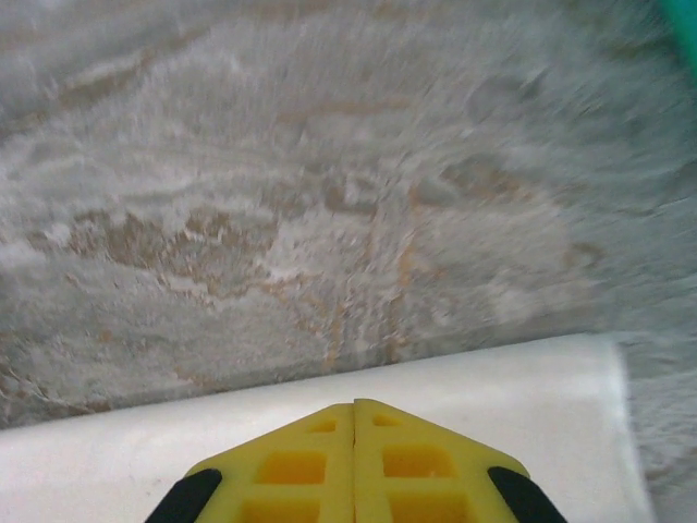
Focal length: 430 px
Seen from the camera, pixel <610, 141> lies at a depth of 18 cm.
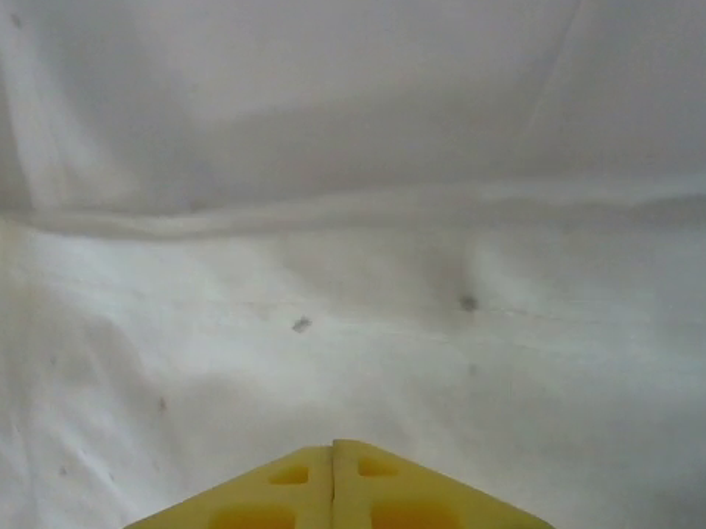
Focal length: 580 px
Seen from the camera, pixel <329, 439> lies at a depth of 15 cm.
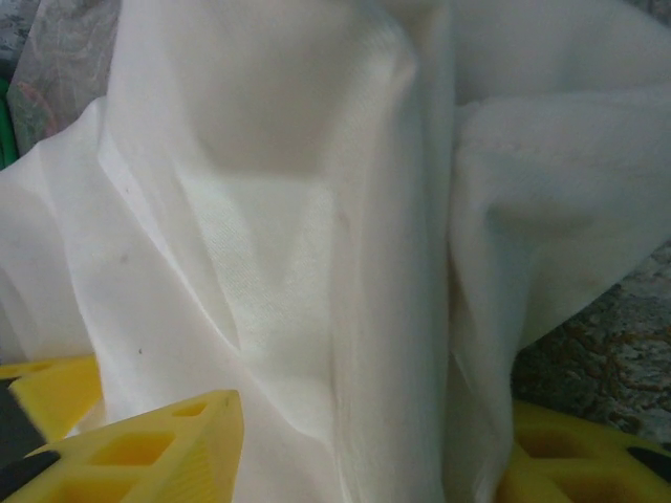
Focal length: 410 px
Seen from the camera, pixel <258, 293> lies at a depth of 11 cm.
